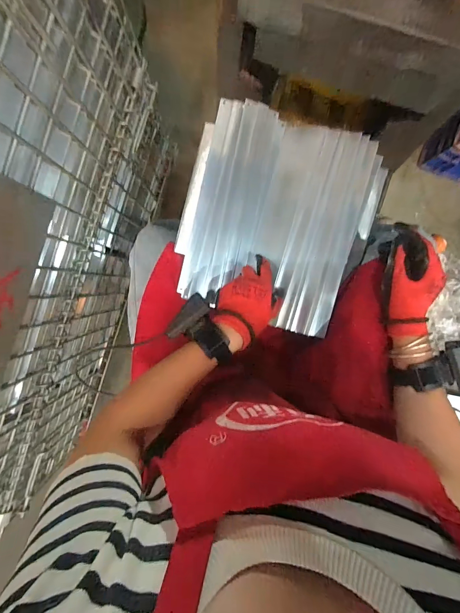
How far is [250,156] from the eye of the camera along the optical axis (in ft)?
1.734

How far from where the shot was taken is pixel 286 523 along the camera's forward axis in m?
0.217

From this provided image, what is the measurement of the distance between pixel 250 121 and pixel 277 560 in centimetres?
55.7

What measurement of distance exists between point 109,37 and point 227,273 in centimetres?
38.7

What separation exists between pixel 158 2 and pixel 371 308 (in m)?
1.307

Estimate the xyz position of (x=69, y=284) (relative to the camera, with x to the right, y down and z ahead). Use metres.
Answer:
(-0.307, -0.043, 0.609)

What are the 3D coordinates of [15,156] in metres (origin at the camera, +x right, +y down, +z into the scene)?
(-0.253, -0.178, 0.377)

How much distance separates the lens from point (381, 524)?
0.734 feet

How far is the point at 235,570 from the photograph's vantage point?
0.195 metres

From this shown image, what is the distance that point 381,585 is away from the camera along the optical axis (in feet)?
0.626

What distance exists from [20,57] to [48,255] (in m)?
0.259

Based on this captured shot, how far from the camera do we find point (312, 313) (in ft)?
1.706

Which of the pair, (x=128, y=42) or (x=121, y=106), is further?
(x=121, y=106)

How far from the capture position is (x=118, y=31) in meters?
0.485

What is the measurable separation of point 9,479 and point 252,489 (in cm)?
63.8

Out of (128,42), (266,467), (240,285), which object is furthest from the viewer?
(128,42)

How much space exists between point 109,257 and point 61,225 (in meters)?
0.247

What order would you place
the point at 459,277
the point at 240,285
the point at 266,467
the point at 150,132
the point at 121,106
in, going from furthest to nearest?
the point at 459,277, the point at 150,132, the point at 121,106, the point at 240,285, the point at 266,467

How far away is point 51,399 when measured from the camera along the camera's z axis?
2.296 ft

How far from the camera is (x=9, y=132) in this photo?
1.154ft

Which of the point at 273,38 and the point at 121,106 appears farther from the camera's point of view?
the point at 121,106

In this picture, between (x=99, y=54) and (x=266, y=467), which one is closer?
(x=266, y=467)

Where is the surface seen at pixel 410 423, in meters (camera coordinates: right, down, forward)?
(0.232, 0.151, 0.410)
